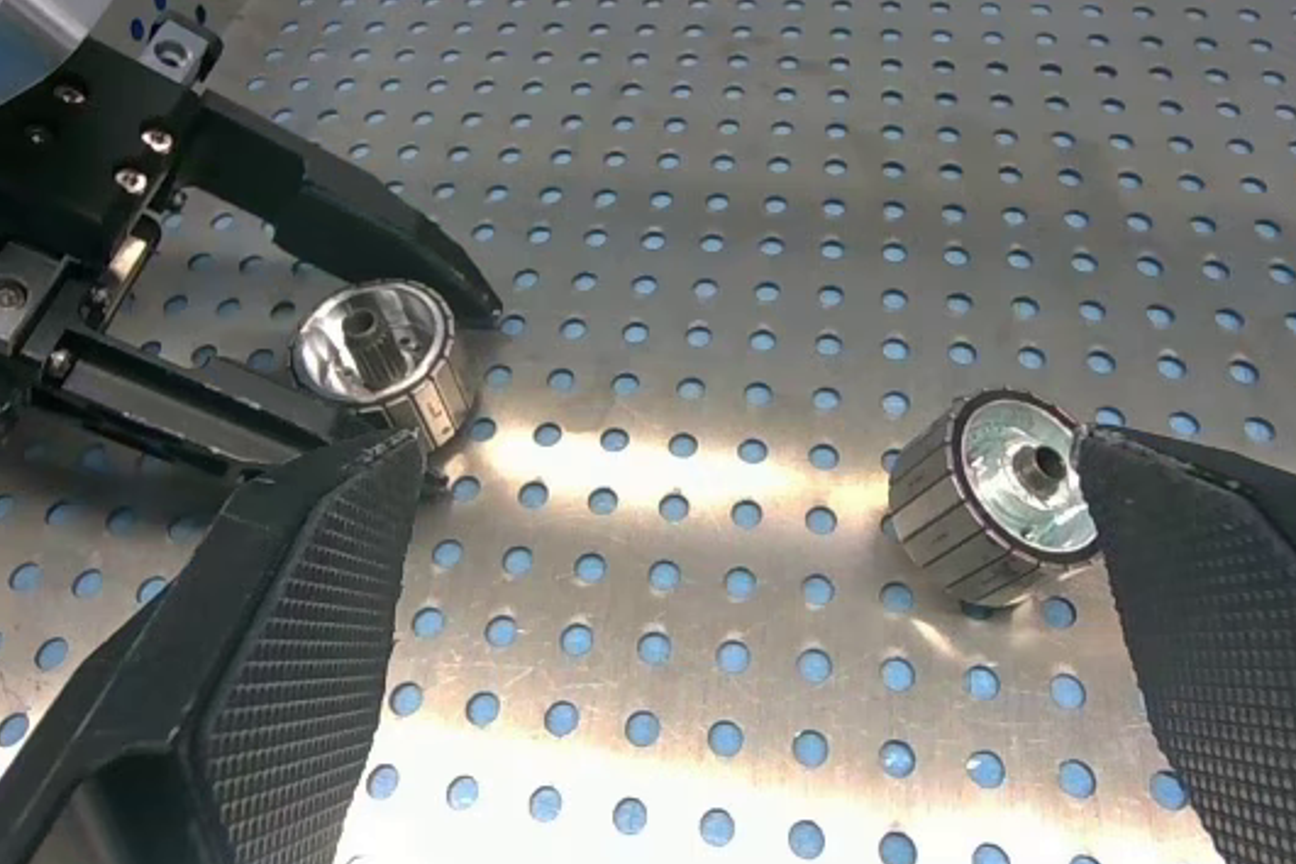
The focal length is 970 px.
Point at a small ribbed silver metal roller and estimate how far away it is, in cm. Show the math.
Location: (987, 508)
Edges: (947, 413), (1042, 578)
Size in pixels = √((1042 − 947)² + (578 − 413)²) = 190 px
True size ≈ 3.4 cm
Depth = focal length × true size ÷ size in pixels = 970 × 3.4 ÷ 190 = 17.4 cm
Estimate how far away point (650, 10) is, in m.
0.328
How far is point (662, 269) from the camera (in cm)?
25.5
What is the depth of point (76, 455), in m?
0.228
